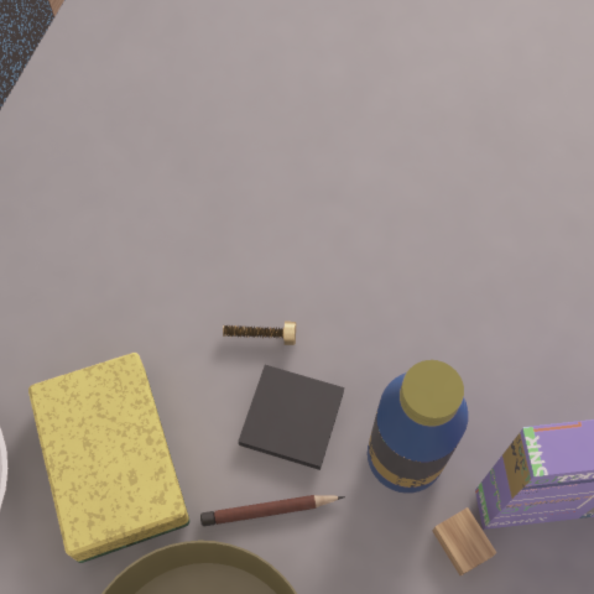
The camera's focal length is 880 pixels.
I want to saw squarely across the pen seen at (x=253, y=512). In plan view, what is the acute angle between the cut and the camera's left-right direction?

80 deg

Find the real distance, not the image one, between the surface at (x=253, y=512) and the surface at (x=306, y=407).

7.1 centimetres

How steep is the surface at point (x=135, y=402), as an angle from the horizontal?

0 deg

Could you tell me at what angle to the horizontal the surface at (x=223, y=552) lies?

83 deg

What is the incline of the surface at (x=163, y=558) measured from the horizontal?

82 deg

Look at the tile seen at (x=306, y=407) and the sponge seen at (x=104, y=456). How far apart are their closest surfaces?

4.1 centimetres

